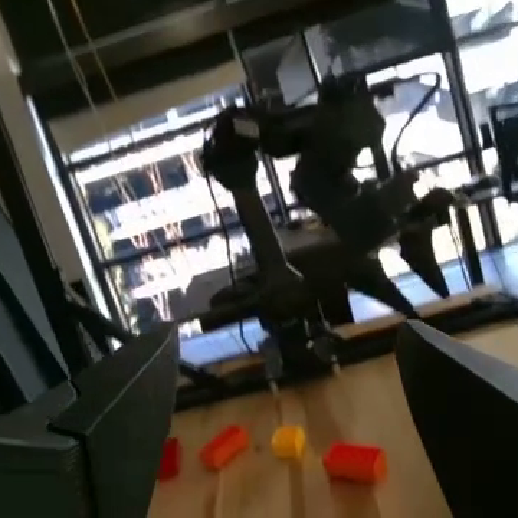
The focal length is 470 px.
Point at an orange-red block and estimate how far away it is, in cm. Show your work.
Position in the image: (353, 461)
Edges: (324, 458), (385, 467)
Apparent size = sqrt((385 - 324)^2 + (467 - 458)^2) = 62 px
Real size: about 6.6 cm
Depth = focal length * real size / apparent size = 470 * 6.6 / 62 = 50.0 cm
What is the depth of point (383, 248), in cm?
49.4
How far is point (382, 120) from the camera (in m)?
0.469
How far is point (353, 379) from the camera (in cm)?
73.2
